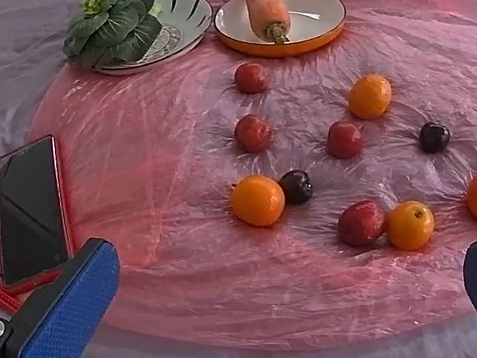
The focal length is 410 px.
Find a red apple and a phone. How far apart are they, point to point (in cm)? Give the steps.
Red apple: pixel (361, 222), depth ≈ 28.7 cm
Phone: pixel (30, 207), depth ≈ 30.3 cm
Gap across the image ≈ 28.1 cm
Depth gap = 30.3 - 28.7 = 1.6 cm
Total distance = √(gap across the image² + depth gap²) = √(28.1² + 1.6²) = 28.1 cm
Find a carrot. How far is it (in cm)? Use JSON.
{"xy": [270, 18], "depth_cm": 46.5}
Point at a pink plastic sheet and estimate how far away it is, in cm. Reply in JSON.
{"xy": [152, 162], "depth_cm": 33.9}
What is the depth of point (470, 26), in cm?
52.3
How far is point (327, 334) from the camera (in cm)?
23.3
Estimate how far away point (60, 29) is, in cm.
51.7
